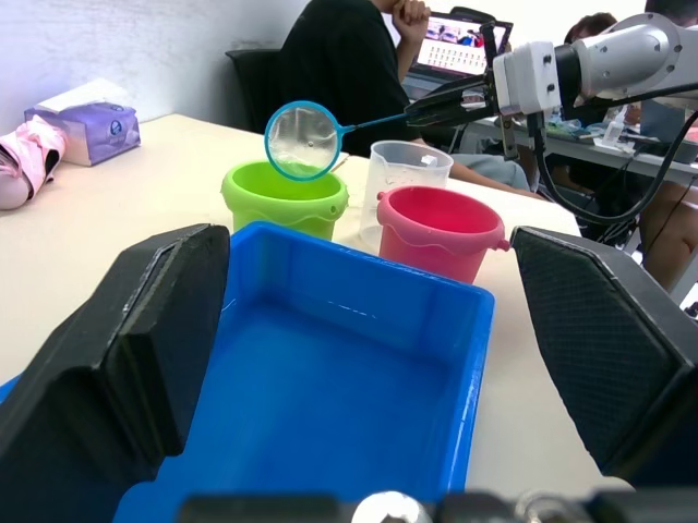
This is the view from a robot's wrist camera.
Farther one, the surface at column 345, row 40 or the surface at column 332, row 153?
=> surface at column 345, row 40
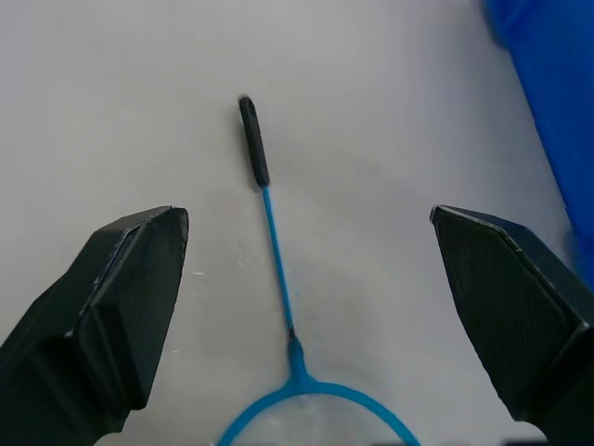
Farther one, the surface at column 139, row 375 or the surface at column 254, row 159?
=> surface at column 254, row 159
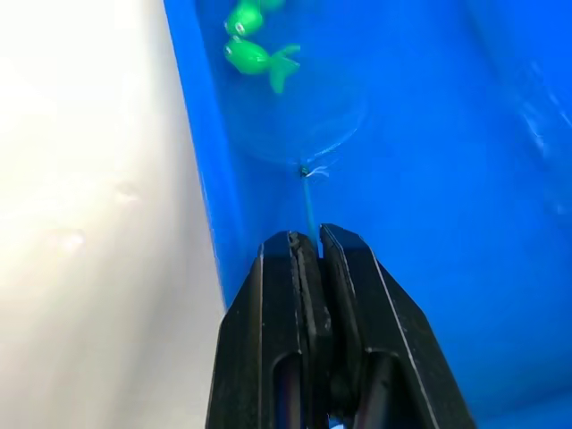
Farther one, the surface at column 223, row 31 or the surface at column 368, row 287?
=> surface at column 223, row 31
